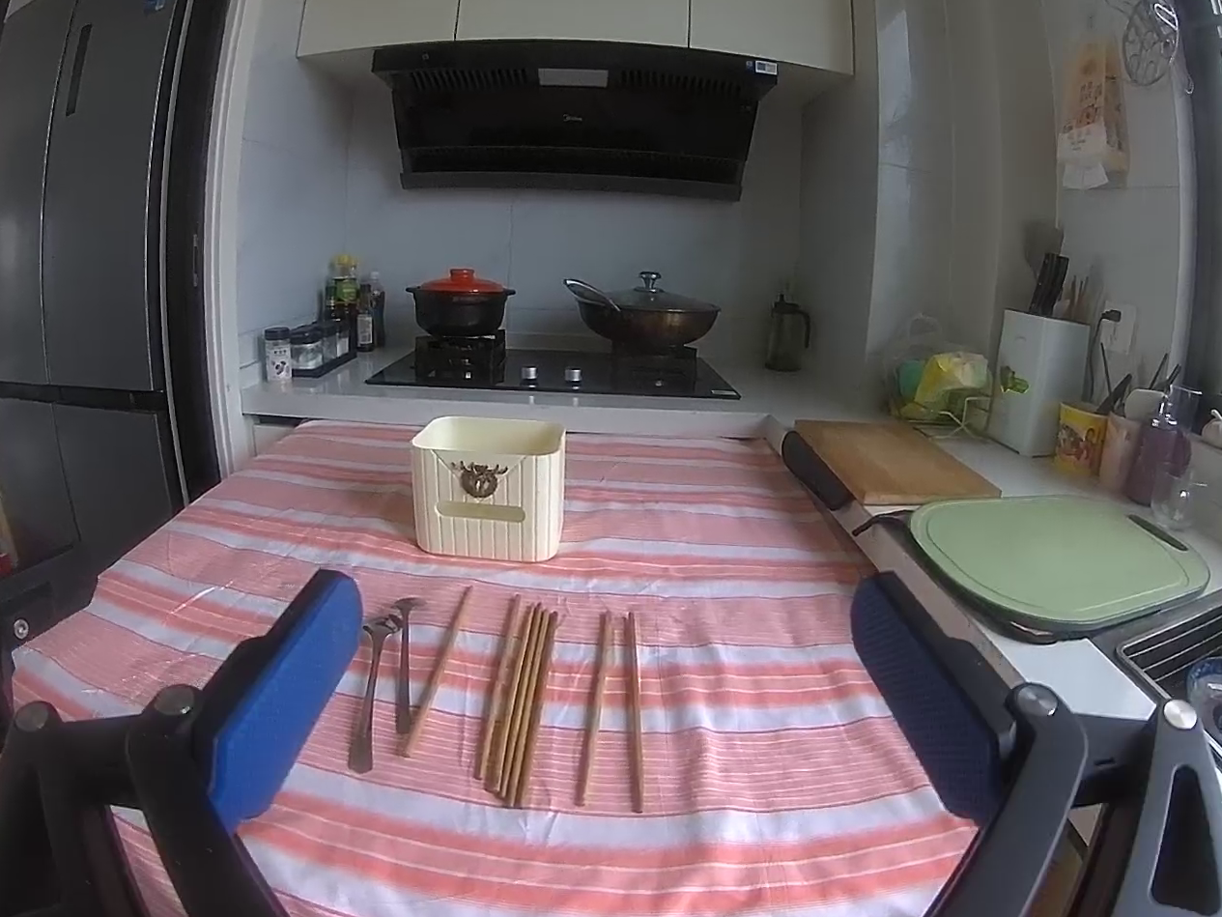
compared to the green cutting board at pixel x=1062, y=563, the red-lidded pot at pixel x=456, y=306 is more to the left in this shot.
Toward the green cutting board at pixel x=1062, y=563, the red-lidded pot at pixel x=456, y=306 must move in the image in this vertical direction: down.
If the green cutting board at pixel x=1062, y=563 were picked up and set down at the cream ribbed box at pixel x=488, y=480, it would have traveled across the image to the left.
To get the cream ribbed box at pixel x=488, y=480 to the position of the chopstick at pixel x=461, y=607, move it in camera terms 1.5 centimetres to the left, 11.2 centimetres down and 7.7 centimetres back.
